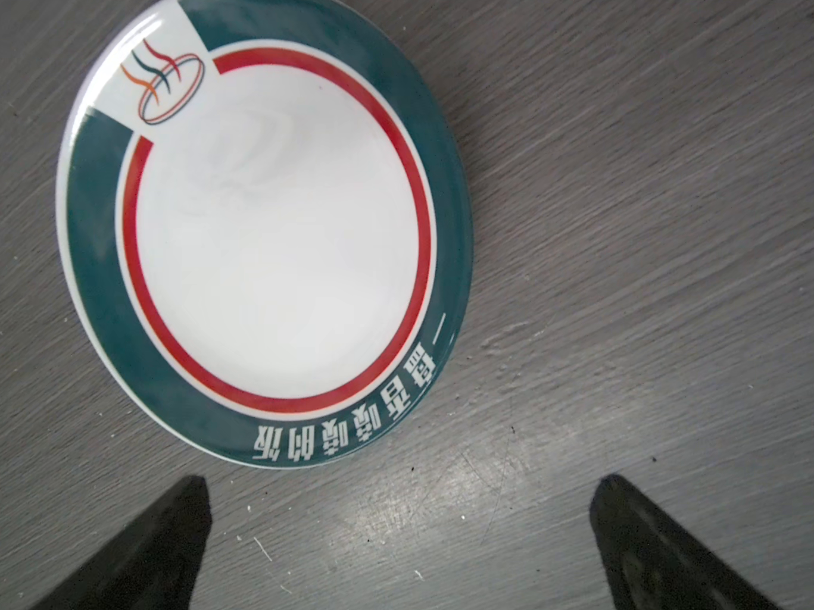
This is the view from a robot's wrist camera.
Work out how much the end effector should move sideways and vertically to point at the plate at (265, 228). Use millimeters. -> Left by 69 millimeters, then up by 19 millimeters
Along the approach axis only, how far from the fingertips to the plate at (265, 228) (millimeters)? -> Roughly 111 millimeters
